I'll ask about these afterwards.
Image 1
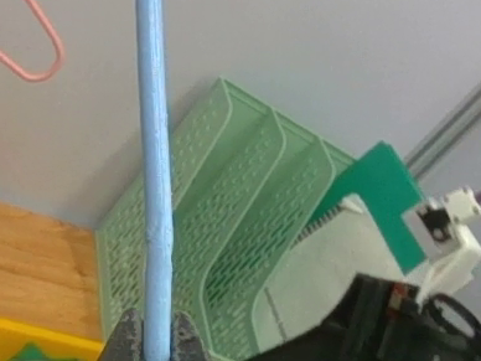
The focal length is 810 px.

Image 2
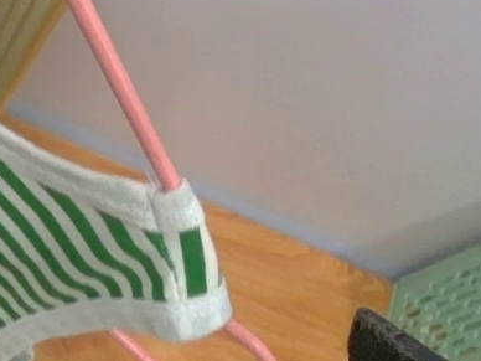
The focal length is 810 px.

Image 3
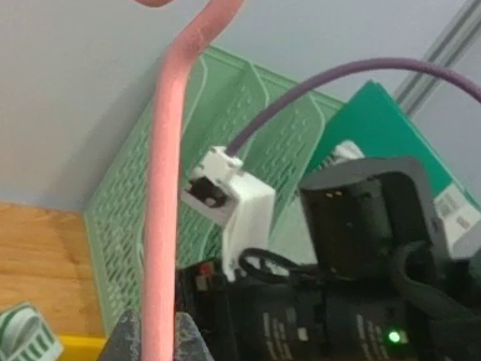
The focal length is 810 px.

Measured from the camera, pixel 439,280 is 44.9 cm away.
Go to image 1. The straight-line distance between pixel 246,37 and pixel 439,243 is 48.6 cm.
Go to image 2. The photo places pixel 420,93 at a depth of 58.9 cm.
